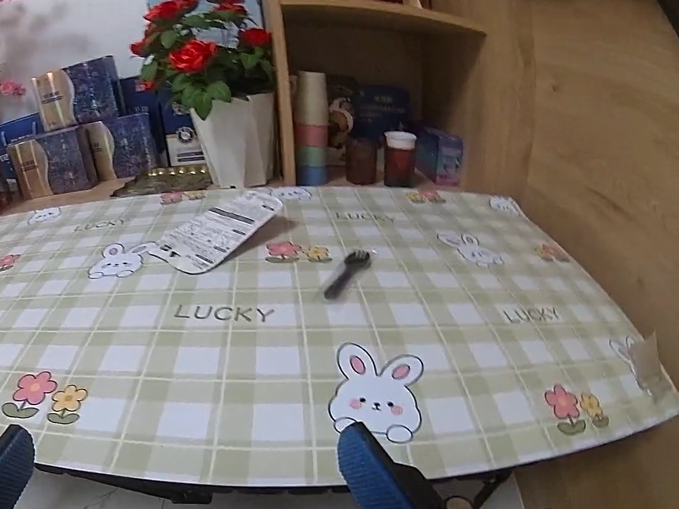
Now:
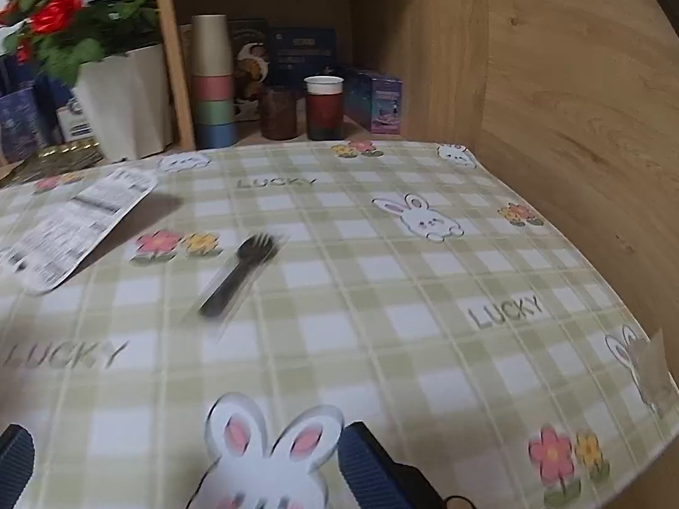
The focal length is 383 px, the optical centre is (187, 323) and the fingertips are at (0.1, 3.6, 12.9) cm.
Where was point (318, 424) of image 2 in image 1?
[408, 362]
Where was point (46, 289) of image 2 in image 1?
[200, 271]
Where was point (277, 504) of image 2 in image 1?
[386, 404]
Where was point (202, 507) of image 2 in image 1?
[339, 403]
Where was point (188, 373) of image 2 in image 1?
[320, 329]
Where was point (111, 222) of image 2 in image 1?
[249, 229]
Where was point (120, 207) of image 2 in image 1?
[255, 220]
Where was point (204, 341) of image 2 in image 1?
[328, 312]
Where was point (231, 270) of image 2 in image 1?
[342, 271]
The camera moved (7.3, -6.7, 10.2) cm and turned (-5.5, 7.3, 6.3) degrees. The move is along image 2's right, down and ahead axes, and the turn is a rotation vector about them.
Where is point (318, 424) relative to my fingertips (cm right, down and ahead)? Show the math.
In image 1: (408, 362)
Lens distortion: significant, but it mostly cancels in the depth
Without the rotation = (408, 362) rotated by (5.5, -7.3, -6.3) degrees = (348, 304)
Shift in y = 304 - 424 = -120 px
Pixels from centre = 304 - 323 = -19 px
Depth = (focal length · move down - pixels from centre · move ahead) / shift = (383 · (-6.7) - (-19) · 10.2) / (-120) = (-2566.1 - (-193.8)) / (-120) = -2372.3 / (-120) = 19.8 cm
Right of the camera ≈ 7.3 cm
Down from the camera ≈ 5.6 cm
Offset = (right, down, depth) - fingertips = (7.3, 5.6, 19.8) - (0.1, 3.6, 12.9) = (7.2, 2.0, 6.9) cm
Between the fingers? no
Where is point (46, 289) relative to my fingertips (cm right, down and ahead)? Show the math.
In image 1: (200, 271)
Lens distortion: too large to triangulate
Depth by eye ≈ 31.2 cm
Right of the camera ≈ -12.1 cm
Down from the camera ≈ -2.9 cm
Offset = (right, down, depth) - fingertips = (-12.1, -2.9, 31.2) - (0.1, 3.6, 12.9) = (-12.2, -6.5, 18.3) cm
Between the fingers? no
